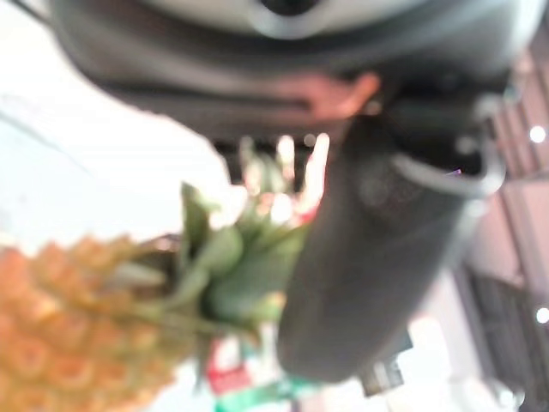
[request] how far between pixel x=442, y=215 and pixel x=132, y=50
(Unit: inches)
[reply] about 2.5 inches
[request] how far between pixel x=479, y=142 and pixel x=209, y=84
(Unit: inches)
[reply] about 2.2 inches
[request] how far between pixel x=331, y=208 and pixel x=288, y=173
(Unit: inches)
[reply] about 3.6 inches
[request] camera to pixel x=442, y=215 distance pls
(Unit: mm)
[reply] about 50 millimeters
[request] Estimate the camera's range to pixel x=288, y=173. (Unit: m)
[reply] about 0.152 meters
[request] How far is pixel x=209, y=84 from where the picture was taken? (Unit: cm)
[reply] about 5.0 centimeters
